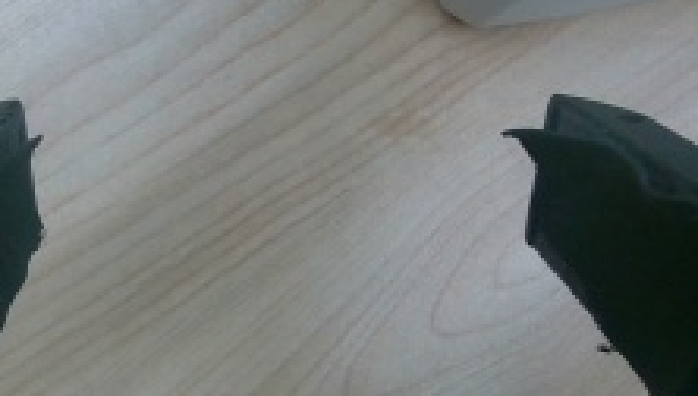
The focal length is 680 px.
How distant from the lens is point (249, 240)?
0.193m

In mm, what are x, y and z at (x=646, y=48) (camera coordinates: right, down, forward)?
(87, -45, 217)

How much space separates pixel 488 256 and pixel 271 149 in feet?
0.228

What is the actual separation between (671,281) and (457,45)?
132mm

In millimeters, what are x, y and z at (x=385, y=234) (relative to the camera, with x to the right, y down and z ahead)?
(10, 10, 201)

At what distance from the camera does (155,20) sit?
0.189 m

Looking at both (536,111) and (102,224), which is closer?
(102,224)

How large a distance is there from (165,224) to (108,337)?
3.5 centimetres

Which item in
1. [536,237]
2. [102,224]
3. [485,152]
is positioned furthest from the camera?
[485,152]

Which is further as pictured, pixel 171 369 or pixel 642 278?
pixel 171 369

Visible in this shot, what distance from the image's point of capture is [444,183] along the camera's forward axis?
204 mm

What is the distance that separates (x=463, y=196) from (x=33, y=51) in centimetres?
13.1

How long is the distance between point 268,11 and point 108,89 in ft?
0.171

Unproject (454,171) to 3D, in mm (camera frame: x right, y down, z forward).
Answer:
(30, -8, 205)

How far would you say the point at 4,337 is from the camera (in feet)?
0.588

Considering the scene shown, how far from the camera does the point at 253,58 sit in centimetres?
19.4

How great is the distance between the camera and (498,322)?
0.206 meters

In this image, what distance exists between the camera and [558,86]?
0.695 ft

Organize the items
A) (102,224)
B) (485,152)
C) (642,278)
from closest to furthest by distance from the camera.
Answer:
1. (642,278)
2. (102,224)
3. (485,152)

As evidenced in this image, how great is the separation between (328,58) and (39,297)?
107mm

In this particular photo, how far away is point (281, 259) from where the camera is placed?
0.639 ft

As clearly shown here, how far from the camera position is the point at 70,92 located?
184mm

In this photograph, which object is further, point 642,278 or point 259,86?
point 259,86
